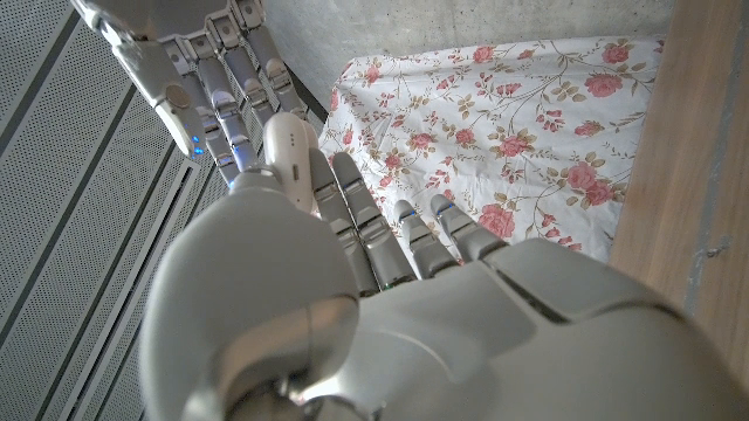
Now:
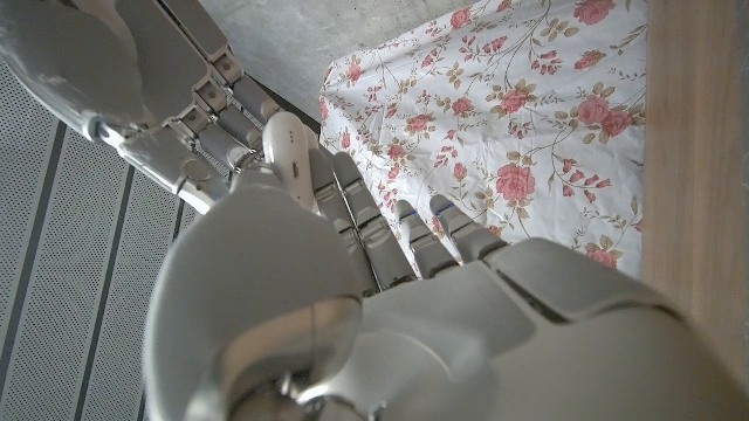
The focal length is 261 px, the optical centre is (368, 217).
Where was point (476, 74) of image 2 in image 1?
[485, 111]
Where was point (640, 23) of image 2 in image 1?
[640, 110]
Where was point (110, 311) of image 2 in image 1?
[66, 238]
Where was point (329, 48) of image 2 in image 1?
[354, 44]
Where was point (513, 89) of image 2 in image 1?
[515, 135]
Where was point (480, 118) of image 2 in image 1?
[478, 153]
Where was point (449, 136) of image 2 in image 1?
[446, 161]
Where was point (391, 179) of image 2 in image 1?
[381, 186]
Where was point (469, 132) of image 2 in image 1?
[465, 163]
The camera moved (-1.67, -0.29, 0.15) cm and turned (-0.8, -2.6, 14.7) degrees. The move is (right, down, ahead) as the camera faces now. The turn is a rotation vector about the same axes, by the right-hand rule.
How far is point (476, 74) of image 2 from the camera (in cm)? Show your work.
Match in image 1: (485, 111)
Lens distortion: small, but non-square pixels can throw off triangulation
Estimated depth ≈ 70.4 cm
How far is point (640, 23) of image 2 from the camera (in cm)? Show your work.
Match in image 1: (640, 110)
Lens distortion: small, but non-square pixels can throw off triangulation
Estimated depth ≈ 51.7 cm
